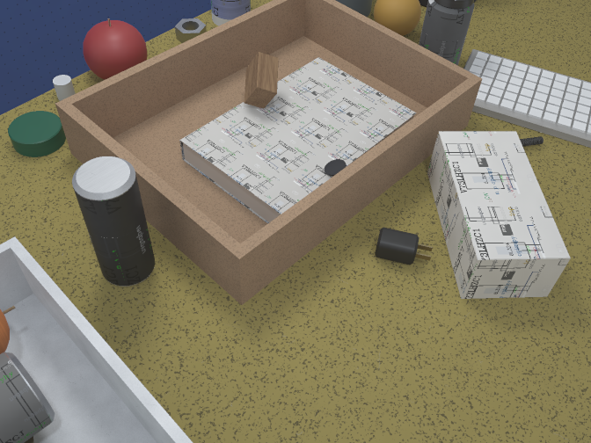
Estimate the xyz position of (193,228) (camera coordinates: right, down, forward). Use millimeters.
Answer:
(-98, 6, 593)

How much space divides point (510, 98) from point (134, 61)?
0.499 m

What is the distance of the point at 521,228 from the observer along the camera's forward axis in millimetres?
602

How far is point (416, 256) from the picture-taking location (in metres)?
0.642

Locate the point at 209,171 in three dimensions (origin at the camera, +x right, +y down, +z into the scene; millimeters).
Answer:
(-98, -57, 710)

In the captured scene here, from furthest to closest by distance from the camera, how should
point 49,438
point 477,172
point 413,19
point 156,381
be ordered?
point 413,19 → point 477,172 → point 156,381 → point 49,438

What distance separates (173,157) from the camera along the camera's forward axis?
0.740m

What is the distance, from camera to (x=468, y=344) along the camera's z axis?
0.590 m

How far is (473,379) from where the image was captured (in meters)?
0.566

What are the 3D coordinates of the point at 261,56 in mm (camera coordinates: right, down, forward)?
(-40, -195, 729)

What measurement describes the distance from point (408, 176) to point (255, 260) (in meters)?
0.254

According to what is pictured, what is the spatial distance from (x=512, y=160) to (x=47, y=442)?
0.529m

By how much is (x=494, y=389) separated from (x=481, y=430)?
0.141 feet

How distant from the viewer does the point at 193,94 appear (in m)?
0.820

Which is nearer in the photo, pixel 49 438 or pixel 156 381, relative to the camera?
pixel 49 438

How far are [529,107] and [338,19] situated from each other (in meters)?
0.287

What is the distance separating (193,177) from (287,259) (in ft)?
0.558

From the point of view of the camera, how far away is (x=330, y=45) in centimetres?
89.3

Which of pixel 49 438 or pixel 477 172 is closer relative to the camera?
pixel 49 438

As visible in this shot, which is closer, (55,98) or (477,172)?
(477,172)

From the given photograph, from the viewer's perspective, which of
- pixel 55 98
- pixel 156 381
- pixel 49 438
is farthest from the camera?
pixel 55 98

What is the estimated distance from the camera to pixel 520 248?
1.919 feet

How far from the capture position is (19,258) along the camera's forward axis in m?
0.546
